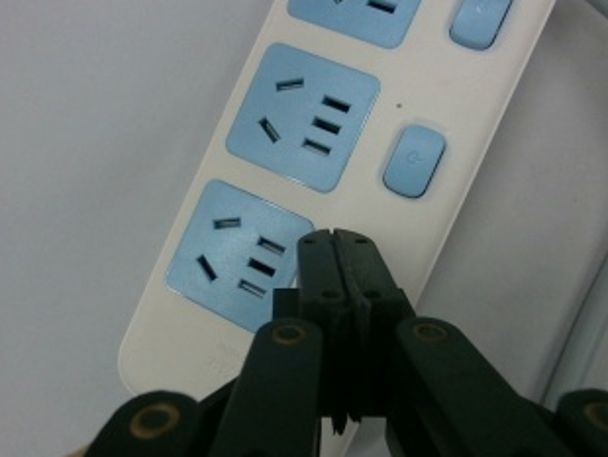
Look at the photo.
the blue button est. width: 11 mm
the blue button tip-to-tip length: 18 mm
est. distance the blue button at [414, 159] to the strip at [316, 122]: 28 mm
